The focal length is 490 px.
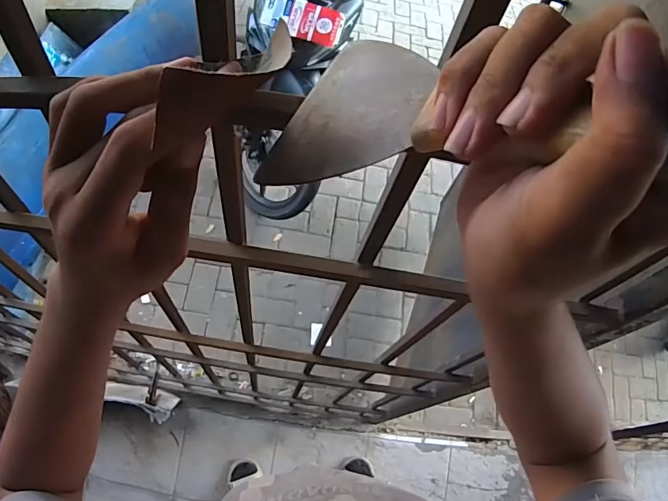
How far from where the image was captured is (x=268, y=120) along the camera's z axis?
234 mm

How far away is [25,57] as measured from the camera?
217 millimetres

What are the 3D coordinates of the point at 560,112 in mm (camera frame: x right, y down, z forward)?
(68, -42, 131)

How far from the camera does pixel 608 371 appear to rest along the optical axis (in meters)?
1.853

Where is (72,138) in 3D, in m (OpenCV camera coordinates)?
(-0.120, -0.055, 0.201)

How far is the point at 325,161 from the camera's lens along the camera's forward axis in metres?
0.203

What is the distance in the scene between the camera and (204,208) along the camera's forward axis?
191.5cm

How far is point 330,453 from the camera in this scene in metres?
1.420

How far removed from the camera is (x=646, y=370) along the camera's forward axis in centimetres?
188.4

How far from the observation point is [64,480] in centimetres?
32.7

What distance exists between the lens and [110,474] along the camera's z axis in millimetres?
1253

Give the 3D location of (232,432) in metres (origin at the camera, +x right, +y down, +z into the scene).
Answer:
(-0.306, 0.558, 1.403)
